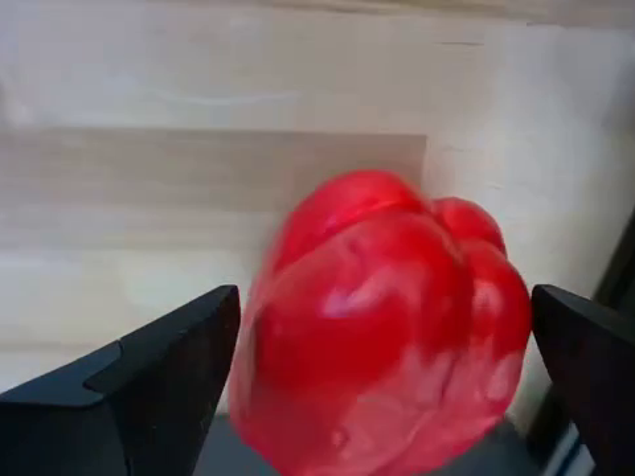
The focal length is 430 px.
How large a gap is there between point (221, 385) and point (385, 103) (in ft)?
0.304

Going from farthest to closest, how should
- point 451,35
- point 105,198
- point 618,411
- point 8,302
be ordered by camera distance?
point 8,302 → point 105,198 → point 451,35 → point 618,411

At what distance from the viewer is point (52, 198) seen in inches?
6.00

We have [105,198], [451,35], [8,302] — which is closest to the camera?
[451,35]

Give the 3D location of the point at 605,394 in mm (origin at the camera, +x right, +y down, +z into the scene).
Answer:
(55, 30, 77)

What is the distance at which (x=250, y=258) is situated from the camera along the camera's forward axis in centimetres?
16.9

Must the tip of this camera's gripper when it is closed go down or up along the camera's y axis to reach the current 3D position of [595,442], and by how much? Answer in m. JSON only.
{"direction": "down", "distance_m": 0.022}

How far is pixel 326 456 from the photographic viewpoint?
97mm

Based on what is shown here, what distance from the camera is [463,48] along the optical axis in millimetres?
122

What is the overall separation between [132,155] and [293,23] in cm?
6.6

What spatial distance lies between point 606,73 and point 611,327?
9.2 centimetres

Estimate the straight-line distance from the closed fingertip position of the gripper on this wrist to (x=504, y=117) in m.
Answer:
0.076

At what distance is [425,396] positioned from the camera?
3.66 inches

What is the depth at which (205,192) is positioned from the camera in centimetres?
15.1

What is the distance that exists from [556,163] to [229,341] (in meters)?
0.124

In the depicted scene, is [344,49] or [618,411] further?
[344,49]

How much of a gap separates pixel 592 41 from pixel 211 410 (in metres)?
0.143

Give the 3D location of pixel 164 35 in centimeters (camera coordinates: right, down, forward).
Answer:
(-4.2, -5.6, 12.1)

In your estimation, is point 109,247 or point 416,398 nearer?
point 416,398

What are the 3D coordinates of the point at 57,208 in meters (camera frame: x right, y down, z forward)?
(-0.089, -0.010, 0.154)

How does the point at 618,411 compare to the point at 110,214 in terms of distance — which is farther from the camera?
the point at 110,214

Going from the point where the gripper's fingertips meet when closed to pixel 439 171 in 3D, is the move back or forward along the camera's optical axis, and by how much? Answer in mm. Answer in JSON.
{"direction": "forward", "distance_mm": 39}

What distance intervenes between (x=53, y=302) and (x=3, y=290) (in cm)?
1.8

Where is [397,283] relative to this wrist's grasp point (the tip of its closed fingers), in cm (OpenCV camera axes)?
(-0.3, -0.9, -1.9)

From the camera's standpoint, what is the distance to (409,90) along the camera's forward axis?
0.130 m

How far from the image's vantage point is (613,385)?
0.075 metres

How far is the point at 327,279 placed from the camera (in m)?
0.093
